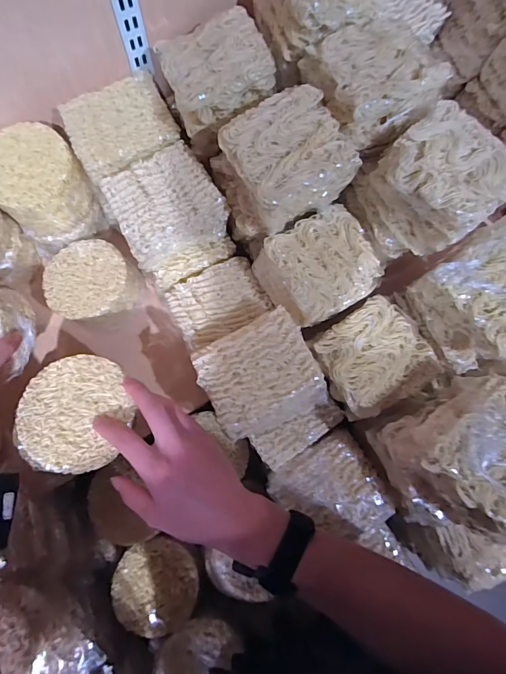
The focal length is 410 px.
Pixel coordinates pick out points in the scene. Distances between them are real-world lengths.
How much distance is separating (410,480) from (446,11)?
601mm

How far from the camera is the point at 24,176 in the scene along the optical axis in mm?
464

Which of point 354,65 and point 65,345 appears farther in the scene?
point 65,345

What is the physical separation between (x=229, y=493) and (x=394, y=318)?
0.277m

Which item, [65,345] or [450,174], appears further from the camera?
[65,345]

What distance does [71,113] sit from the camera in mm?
464

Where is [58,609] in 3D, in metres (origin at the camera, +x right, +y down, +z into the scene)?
(-0.226, 0.313, 0.484)

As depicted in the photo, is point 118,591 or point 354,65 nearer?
point 354,65

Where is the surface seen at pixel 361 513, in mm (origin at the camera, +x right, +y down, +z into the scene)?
(128, 208, 511)

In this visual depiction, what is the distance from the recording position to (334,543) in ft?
1.298

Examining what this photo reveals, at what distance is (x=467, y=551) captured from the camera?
1.695 ft

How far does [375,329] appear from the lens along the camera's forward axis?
0.498 m

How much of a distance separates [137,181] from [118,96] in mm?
117

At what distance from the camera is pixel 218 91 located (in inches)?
16.59

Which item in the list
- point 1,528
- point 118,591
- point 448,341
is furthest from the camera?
point 118,591

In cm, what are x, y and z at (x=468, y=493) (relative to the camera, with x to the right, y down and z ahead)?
(19.2, 13.9, 38.9)

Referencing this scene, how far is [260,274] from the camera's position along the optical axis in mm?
525

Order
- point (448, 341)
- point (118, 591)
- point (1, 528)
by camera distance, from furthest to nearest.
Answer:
point (118, 591), point (448, 341), point (1, 528)

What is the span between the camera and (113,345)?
59.7cm

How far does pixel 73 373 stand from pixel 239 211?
10.53 inches

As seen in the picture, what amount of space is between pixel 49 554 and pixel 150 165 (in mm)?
495

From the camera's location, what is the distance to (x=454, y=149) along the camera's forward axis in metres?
0.405

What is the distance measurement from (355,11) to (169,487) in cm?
53.2
